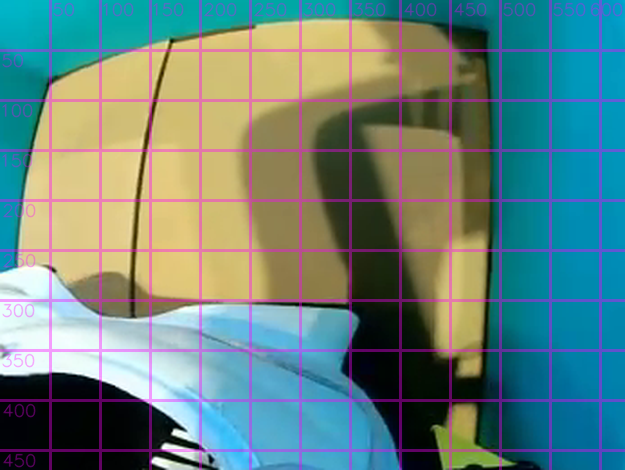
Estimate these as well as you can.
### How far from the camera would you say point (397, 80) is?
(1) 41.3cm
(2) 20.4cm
2

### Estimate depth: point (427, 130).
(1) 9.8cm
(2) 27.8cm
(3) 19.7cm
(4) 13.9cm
3

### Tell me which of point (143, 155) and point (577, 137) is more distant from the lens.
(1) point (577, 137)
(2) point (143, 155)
2

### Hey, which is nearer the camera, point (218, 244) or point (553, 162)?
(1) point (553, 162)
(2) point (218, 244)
1

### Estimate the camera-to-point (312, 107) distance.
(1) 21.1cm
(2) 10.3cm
1

